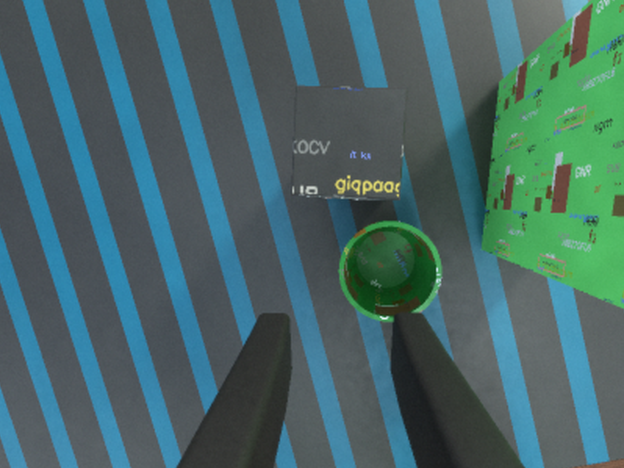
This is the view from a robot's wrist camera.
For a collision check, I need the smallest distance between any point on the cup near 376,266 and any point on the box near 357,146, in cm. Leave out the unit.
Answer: 1.4
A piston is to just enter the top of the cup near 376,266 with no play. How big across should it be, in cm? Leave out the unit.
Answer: 6.4
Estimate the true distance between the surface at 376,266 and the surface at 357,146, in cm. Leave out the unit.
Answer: 16.9
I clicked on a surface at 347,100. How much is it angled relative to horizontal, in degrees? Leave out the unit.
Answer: 0
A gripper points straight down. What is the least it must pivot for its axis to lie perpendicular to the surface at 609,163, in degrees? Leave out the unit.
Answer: 90
